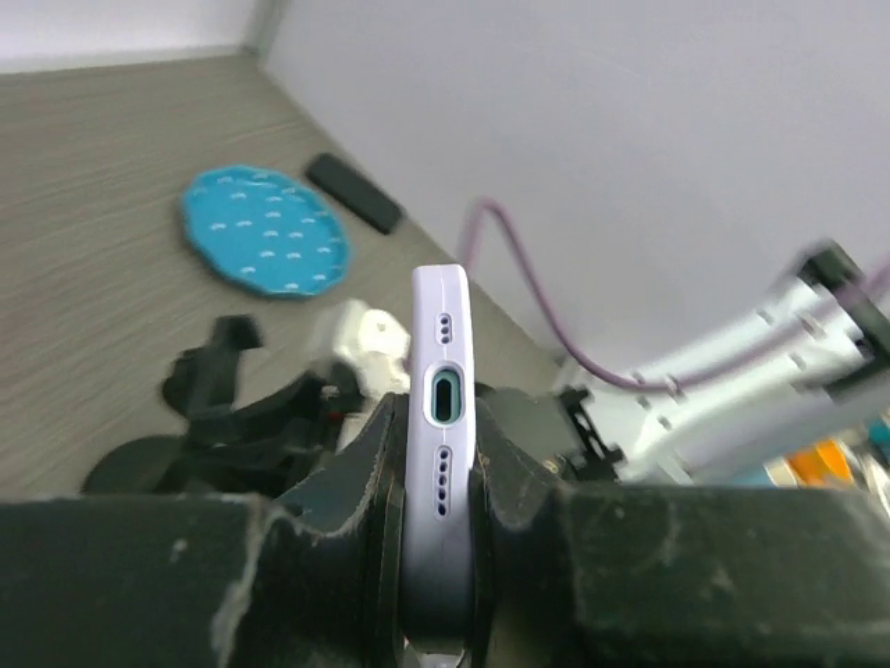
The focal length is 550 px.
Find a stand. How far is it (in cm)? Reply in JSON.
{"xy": [224, 404], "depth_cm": 28.7}
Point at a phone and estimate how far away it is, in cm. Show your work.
Pixel: (442, 350)
Opposite edges: (406, 456), (474, 456)
Size in pixels = 474 - 406 = 68 px
True size ≈ 1.2 cm
Depth = focal length × true size / size in pixels = 550 × 1.2 / 68 = 9.7 cm
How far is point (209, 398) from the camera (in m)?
0.279
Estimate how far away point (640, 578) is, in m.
0.031
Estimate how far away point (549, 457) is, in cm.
28.1
